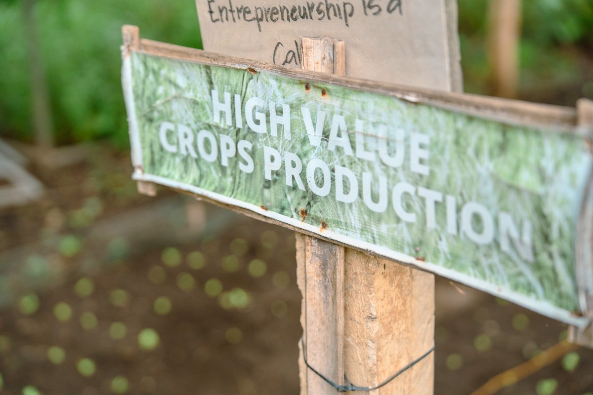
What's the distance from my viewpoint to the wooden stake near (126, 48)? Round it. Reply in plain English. The range from the camera to the wooden stake near (126, 48) is 44 inches.
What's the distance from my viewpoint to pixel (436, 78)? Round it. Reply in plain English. The range from the camera to pixel (436, 78) is 38 inches.
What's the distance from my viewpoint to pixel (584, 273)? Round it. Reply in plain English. The range from the camera to pixel (584, 273) is 31 inches.
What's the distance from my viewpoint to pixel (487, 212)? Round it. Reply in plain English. The range from the camera to pixel (487, 212) is 32 inches.
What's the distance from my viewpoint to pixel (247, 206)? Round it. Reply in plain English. The range from the camera to pixel (247, 206) is 40 inches.
